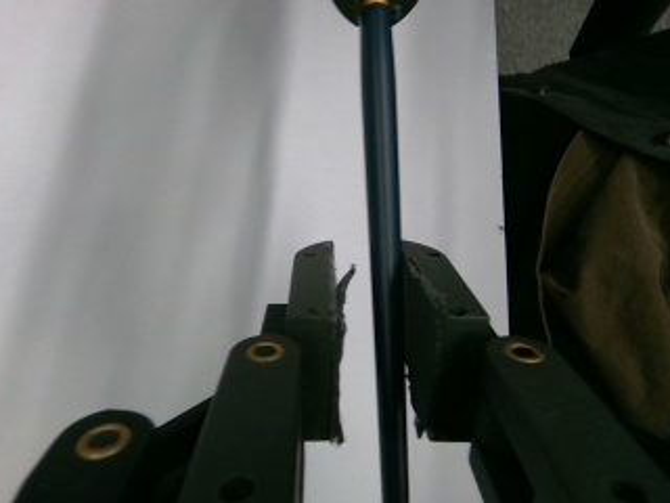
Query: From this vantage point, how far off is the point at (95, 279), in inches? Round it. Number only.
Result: 7
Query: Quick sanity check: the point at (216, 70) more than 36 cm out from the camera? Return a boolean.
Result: false
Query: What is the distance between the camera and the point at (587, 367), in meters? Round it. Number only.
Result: 0.27
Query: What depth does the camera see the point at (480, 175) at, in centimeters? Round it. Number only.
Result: 21
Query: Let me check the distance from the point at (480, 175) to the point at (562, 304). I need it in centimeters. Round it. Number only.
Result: 12
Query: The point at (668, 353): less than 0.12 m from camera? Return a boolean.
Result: false
